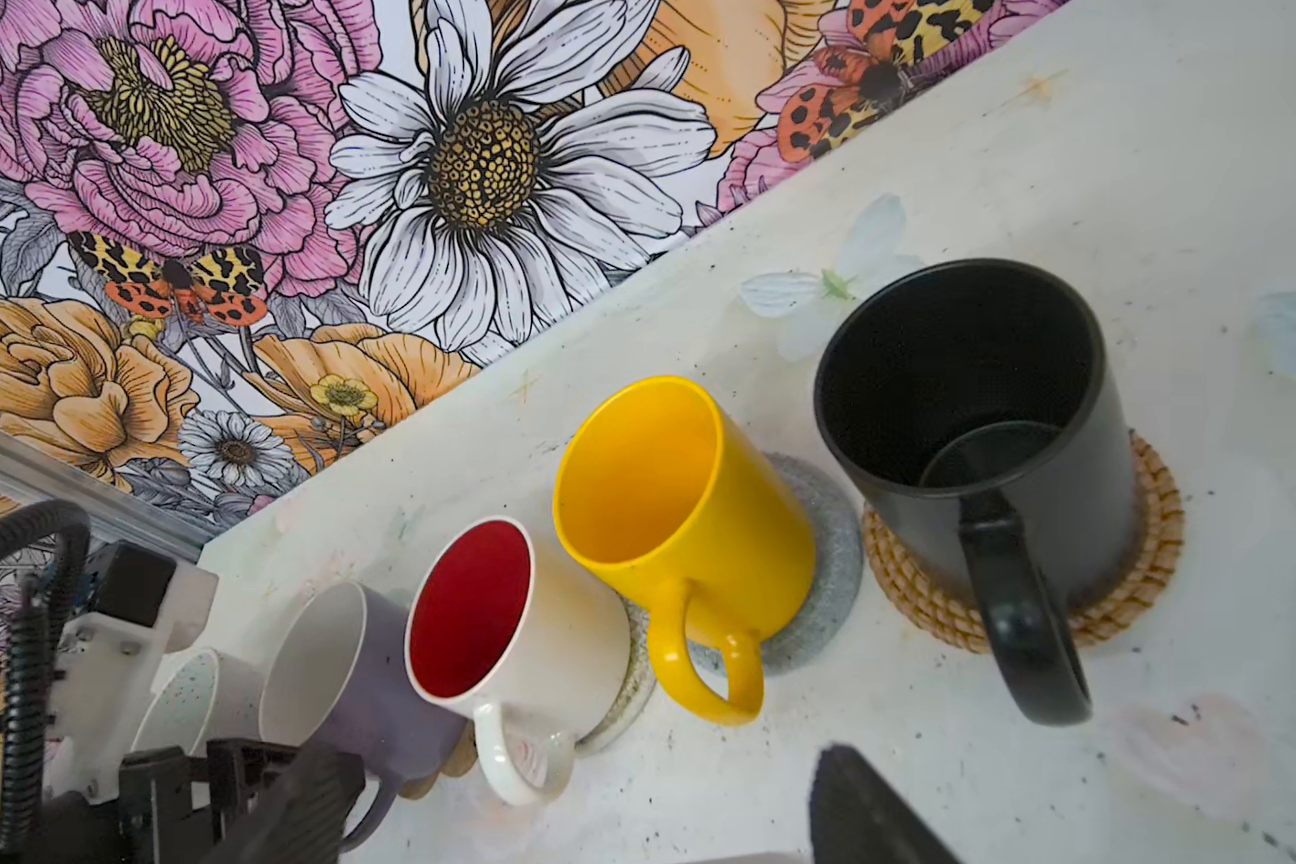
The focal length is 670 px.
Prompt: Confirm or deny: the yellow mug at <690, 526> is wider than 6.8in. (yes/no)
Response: No

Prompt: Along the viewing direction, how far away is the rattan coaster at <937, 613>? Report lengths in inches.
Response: Roughly 10.4in from the viewpoint.

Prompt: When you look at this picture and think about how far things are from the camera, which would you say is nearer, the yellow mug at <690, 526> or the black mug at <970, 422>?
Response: The yellow mug.

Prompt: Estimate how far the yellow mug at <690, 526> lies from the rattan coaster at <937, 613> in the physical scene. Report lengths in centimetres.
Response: Around 11.2cm.

